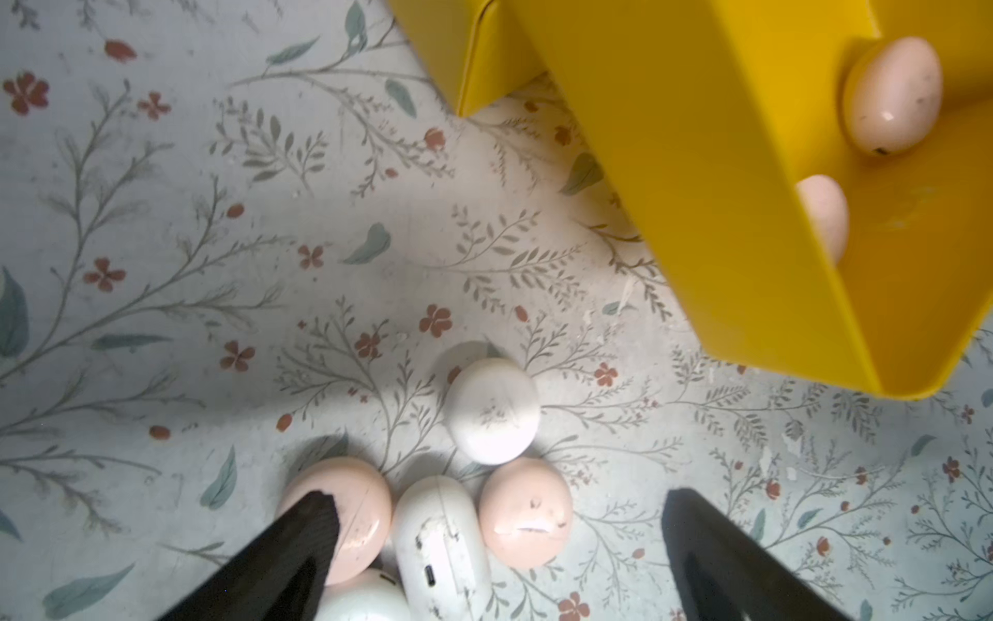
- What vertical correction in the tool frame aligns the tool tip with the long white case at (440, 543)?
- Down: 2.7 inches
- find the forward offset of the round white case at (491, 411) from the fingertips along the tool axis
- 2.6 inches
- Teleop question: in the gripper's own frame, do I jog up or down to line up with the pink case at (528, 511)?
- Down
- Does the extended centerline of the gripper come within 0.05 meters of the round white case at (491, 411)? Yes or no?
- Yes
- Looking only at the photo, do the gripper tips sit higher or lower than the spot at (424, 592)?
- Higher
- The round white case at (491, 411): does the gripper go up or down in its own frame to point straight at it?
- Down
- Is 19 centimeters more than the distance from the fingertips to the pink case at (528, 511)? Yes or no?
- Yes
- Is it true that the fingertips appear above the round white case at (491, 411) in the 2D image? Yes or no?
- No
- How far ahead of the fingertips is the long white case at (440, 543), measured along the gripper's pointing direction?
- 1.3 inches
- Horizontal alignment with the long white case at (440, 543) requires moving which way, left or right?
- Left
